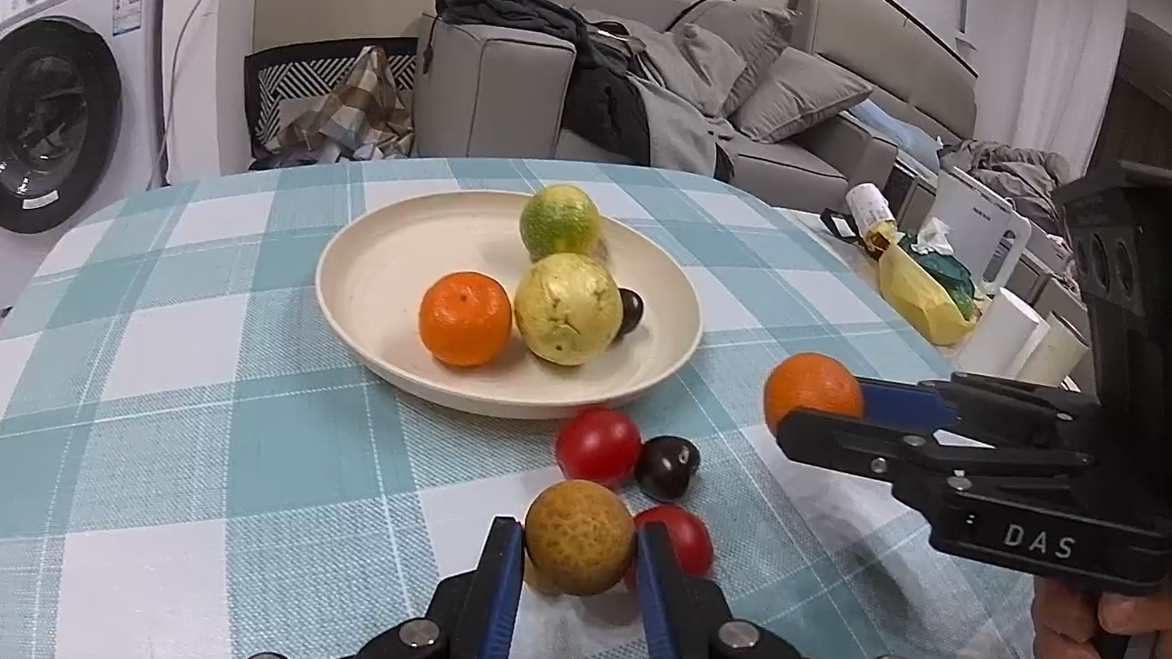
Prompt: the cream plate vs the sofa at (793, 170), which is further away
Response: sofa

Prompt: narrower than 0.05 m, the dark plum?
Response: Yes.

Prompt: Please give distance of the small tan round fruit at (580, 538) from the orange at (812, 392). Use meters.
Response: 0.104

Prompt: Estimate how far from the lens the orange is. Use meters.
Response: 0.170

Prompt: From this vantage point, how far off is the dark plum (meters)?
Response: 0.190

